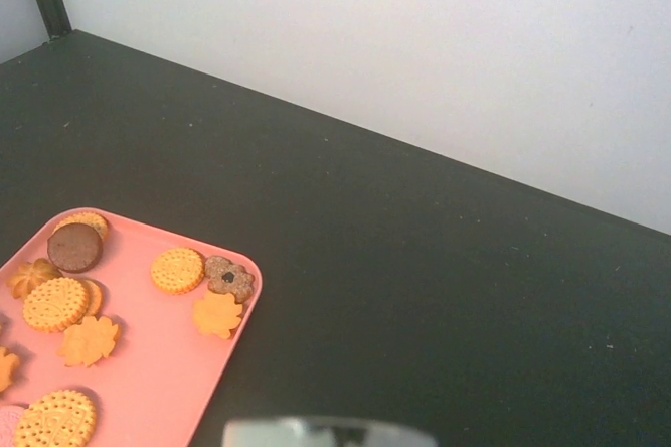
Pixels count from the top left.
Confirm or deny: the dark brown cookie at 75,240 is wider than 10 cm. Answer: no
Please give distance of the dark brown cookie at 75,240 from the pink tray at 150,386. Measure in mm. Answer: Roughly 148 mm.
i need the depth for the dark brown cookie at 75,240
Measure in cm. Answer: The depth is 38 cm.
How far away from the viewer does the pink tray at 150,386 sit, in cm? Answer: 33 cm.
